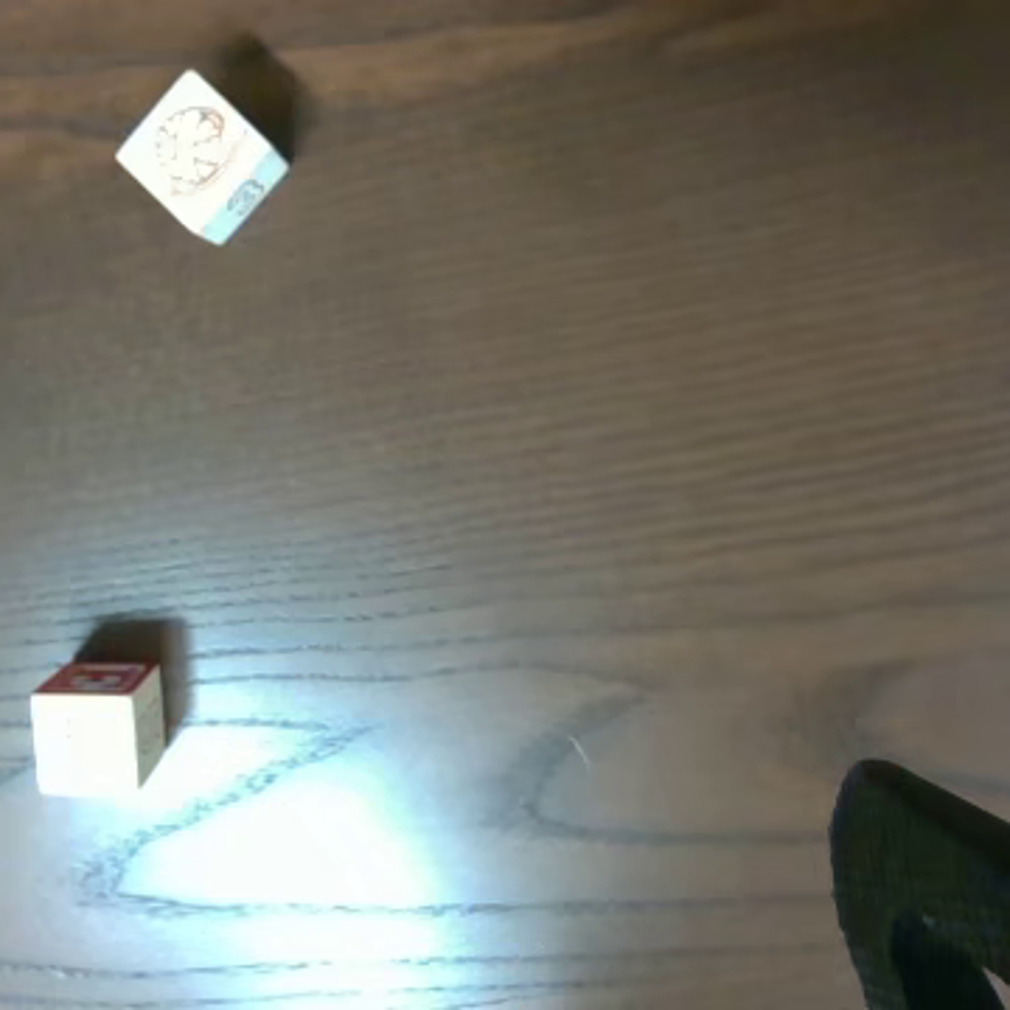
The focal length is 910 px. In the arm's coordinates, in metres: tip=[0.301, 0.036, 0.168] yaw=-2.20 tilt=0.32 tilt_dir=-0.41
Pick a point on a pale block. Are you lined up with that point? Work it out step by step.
Pale block: at (99, 699)
Where the gripper would land: (423, 547)
Gap right in the picture ≈ -0.089 m
Gap up in the picture ≈ -0.040 m
Picture right, in the arm's axes = (cos(yaw), sin(yaw)) = (cos(-2.20), sin(-2.20)) = (-0.589, -0.808)
Picture up, in the arm's axes = (-sin(yaw), cos(yaw)) = (0.808, -0.589)
Move = gap right · picture right + gap up · picture up = -0.089 · (-0.589, -0.808) + (-0.040) · (0.808, -0.589) = (0.020, 0.095) m
Goal = tip + move = (0.301, 0.036) + (0.020, 0.095) = (0.321, 0.131) m
Length of the move = √(0.020² + 0.095²) = 0.097 m
Lined up (within 0.02 m)? 0.097 ≥ 0.02, so no
